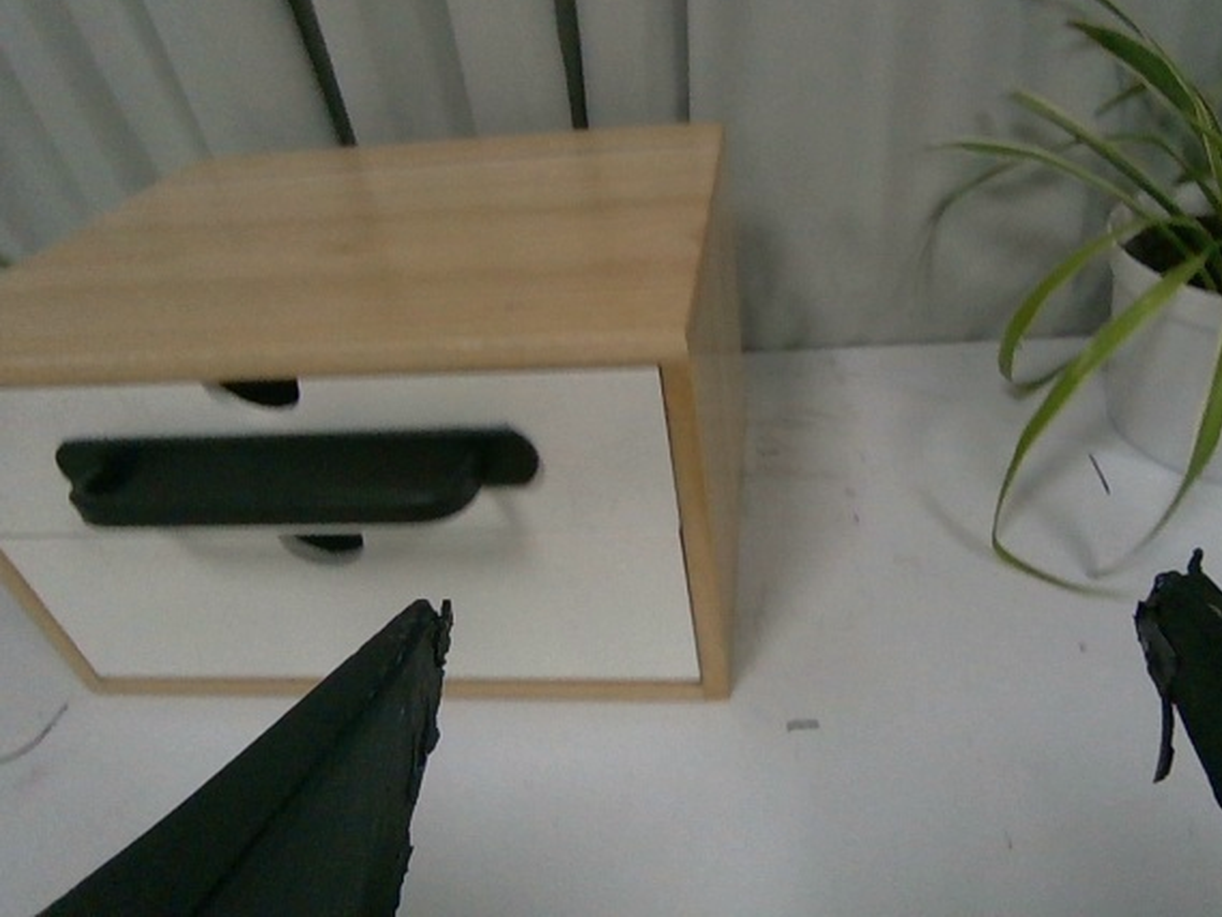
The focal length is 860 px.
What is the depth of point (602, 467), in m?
0.343
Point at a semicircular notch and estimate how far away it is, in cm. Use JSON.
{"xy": [260, 396], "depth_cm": 34.0}
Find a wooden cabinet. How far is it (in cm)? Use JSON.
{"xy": [411, 252], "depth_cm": 39.6}
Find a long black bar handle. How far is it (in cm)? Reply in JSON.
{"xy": [291, 477], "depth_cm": 33.1}
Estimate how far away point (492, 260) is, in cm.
38.0
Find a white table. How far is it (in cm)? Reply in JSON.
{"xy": [924, 598], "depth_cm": 48.0}
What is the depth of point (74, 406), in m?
0.344
